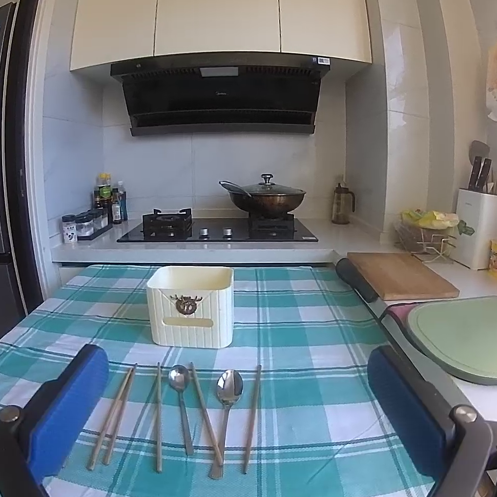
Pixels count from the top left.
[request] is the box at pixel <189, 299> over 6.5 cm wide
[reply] Yes
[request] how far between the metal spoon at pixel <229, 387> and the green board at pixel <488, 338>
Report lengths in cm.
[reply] My estimate is 47.2 cm.
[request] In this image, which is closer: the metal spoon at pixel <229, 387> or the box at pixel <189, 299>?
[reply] The metal spoon is closer.
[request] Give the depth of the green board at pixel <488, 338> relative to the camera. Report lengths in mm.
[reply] I'd estimate 420 mm.
